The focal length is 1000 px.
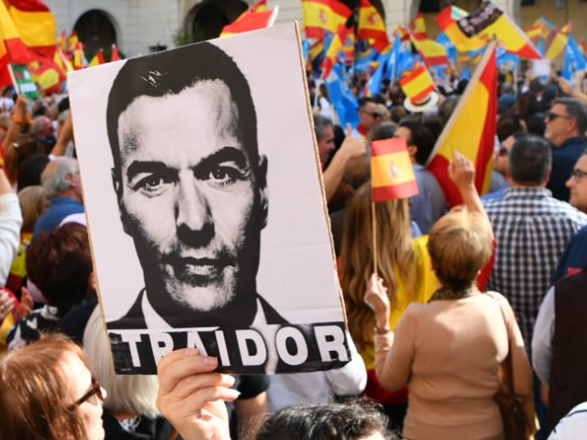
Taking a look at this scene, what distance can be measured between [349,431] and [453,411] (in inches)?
65.8

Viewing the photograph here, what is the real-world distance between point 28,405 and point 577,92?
870 cm

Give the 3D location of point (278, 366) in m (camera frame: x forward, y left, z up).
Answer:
(1.79, 0.03, -0.26)

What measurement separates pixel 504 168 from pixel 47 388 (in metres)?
5.69

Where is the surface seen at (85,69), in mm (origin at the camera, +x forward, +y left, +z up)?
(1824, 389, 280)

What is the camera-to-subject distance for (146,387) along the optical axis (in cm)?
272

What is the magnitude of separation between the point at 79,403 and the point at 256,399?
0.93 m

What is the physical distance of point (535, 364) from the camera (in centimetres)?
386

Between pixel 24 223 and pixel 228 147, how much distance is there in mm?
3986

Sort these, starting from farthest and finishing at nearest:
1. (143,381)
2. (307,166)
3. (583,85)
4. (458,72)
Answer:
(458,72) > (583,85) > (143,381) > (307,166)

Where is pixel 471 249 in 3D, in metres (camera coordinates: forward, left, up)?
(3.62, -0.62, -0.10)

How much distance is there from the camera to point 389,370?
3640 millimetres

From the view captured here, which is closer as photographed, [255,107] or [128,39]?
[255,107]

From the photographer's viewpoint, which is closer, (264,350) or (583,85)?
(264,350)

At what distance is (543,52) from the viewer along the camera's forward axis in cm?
1885

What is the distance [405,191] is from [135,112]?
239 centimetres

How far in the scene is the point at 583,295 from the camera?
144 inches

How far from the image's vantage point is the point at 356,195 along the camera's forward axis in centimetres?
412

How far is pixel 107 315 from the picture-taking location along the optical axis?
1857mm

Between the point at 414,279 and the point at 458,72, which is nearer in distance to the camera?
the point at 414,279

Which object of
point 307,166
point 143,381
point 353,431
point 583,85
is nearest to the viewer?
point 307,166

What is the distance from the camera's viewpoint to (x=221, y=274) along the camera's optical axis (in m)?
1.76

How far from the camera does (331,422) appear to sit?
2.07 meters
